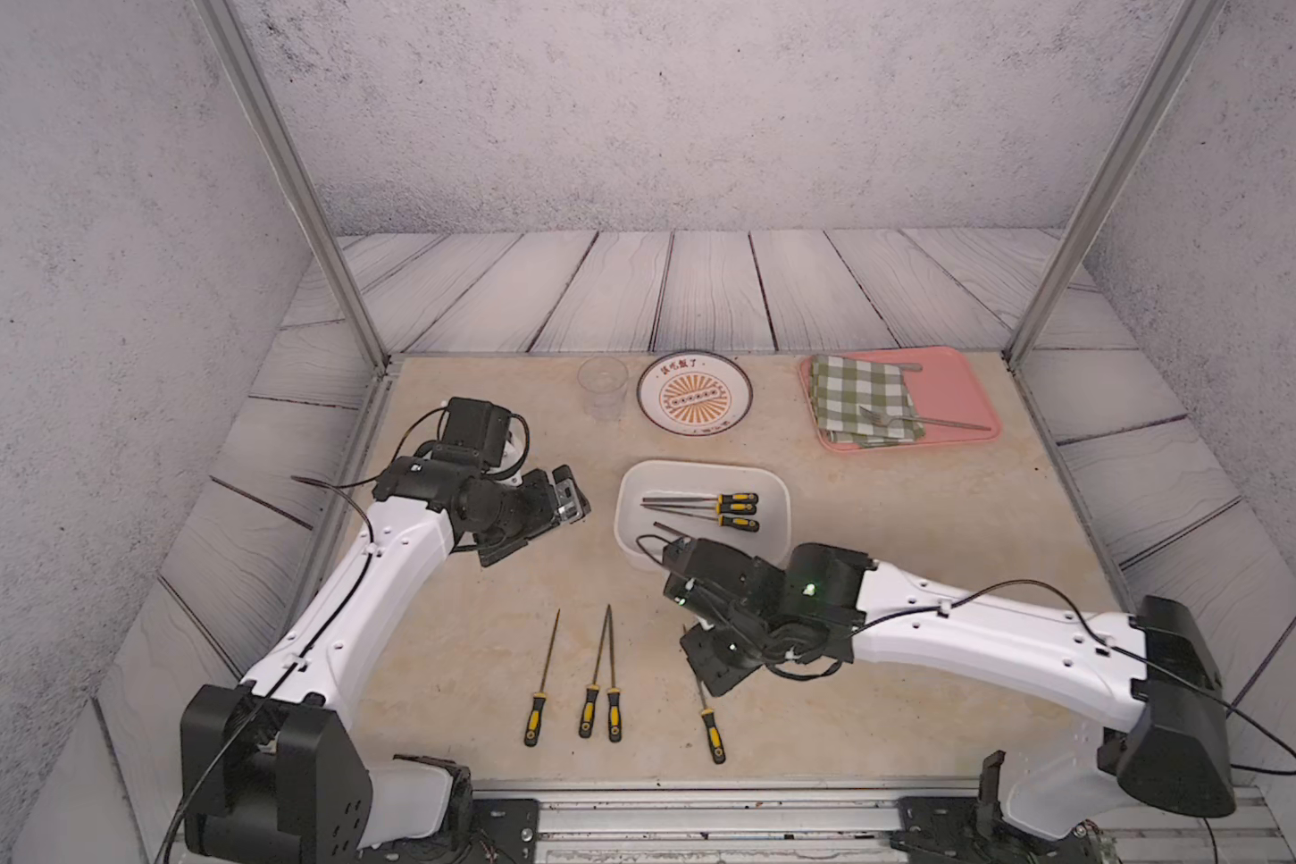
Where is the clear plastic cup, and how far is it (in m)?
(602, 381), 1.149 m
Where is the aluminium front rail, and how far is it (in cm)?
(763, 838), 75.9 cm
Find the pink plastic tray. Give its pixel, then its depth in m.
(950, 402), 1.161 m
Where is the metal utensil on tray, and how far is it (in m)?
(875, 418), 1.125 m
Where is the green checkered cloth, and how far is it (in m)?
(840, 388), 1.167 m
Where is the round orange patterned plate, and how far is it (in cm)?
(692, 391), 117.9 cm
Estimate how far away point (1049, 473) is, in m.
1.074
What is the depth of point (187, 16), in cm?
78.8
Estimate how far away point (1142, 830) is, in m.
0.760
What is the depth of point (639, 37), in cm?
86.3
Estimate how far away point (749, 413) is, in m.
1.137
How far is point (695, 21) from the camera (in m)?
0.853
